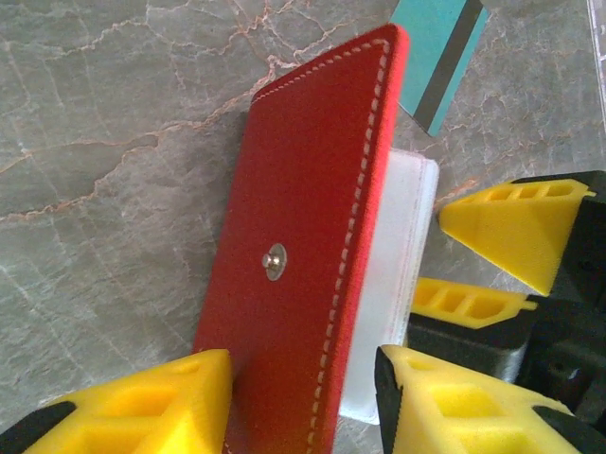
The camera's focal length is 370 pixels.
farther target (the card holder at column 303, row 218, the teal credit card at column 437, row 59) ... The teal credit card
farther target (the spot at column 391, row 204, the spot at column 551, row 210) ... The spot at column 551, row 210
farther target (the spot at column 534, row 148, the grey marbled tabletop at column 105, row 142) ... The spot at column 534, row 148
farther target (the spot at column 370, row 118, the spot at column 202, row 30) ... The spot at column 202, row 30
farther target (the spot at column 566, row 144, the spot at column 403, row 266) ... The spot at column 566, row 144
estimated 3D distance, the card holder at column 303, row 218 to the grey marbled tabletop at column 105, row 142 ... 7.2 centimetres
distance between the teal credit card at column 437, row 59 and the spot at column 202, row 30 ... 12.2 centimetres
